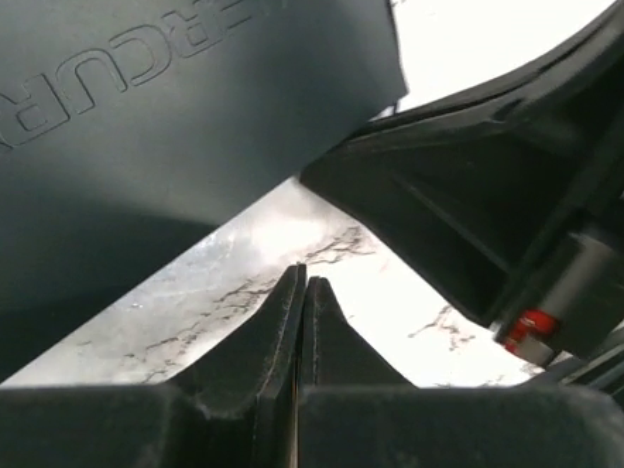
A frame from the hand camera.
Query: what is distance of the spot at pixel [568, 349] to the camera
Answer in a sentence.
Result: The camera is 5.5 inches from the spot at pixel [568, 349].
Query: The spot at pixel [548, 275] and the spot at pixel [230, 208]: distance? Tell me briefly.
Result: Approximately 3.3 inches.
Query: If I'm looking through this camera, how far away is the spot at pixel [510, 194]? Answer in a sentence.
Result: The spot at pixel [510, 194] sits about 5.8 inches away.
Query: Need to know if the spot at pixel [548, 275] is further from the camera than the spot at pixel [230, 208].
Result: Nope.
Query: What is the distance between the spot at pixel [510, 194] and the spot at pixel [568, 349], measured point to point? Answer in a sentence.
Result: My estimate is 1.7 inches.
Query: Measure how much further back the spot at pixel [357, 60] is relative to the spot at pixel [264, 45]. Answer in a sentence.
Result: That's about 0.9 inches.
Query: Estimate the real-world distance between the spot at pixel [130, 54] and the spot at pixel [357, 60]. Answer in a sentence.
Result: It comes to 2.8 inches.
